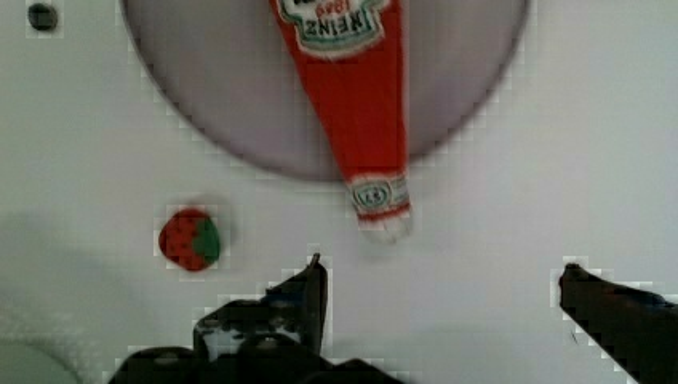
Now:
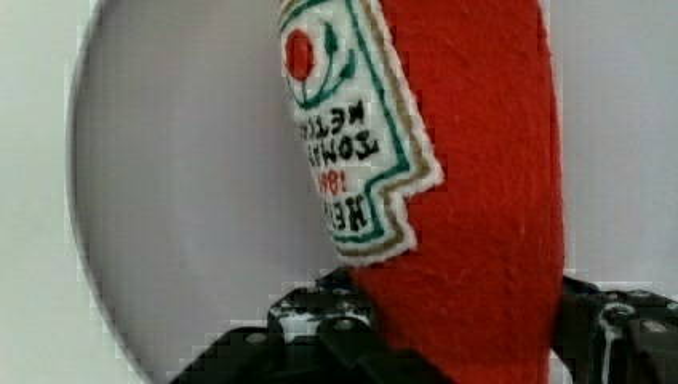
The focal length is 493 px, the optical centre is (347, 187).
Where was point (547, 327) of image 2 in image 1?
moved
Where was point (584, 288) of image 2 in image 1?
on the gripper
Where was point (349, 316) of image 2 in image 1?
on the gripper
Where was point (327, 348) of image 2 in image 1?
on the gripper
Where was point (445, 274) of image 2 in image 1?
out of view
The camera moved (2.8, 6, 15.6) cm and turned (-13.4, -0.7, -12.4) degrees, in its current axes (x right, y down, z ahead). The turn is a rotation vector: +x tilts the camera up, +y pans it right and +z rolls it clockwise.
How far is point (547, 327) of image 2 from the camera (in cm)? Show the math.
Match in image 1: it moved, so can't triangulate
Depth by eye ≈ 13.1 cm
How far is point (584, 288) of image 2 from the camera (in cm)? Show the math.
Match in image 1: it moves with the camera, so can't triangulate
Depth by eye ≈ 14.1 cm
